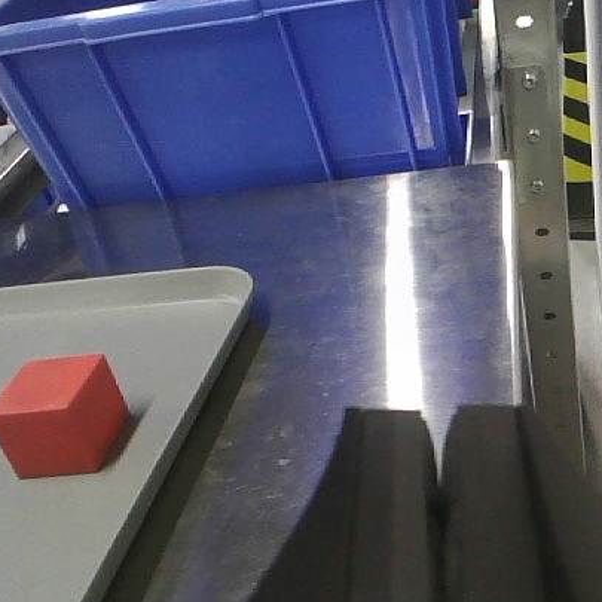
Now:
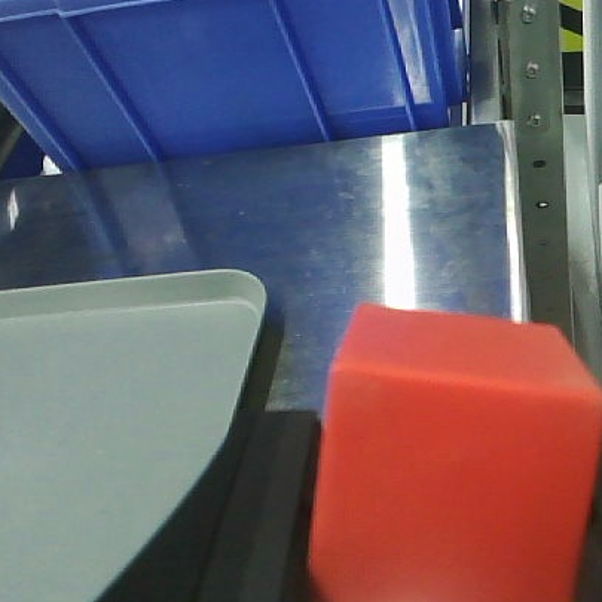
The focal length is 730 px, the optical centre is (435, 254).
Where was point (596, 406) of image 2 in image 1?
moved
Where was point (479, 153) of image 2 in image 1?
[477, 185]
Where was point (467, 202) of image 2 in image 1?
[462, 221]
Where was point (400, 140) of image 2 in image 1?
[401, 177]
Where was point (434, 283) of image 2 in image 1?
[425, 283]
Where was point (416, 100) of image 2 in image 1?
[419, 145]
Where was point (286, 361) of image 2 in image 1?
[266, 349]
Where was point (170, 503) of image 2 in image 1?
[127, 468]
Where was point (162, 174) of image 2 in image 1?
[168, 208]
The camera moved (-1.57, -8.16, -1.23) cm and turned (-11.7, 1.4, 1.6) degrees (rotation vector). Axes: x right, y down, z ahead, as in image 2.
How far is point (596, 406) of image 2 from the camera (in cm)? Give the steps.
Match in image 1: it moved, so can't triangulate
Estimated depth ≈ 9.6 cm
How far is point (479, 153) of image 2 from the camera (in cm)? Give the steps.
Match in image 1: (477, 185)
Lens distortion: small
Without the rotation = (477, 185) rotated by (11.7, -1.4, -1.6) degrees = (456, 29)
Shift in y = 29 - 153 = -124 px
Pixels from centre = 29 - 254 = -225 px
Depth = (focal length · move down - pixels from centre · move ahead) / shift = (730 · (-8.16) - (-225) · (-1.23)) / (-124) = (-5956.8 - 276.75) / (-124) = -6233.55 / (-124) = 50.3 cm
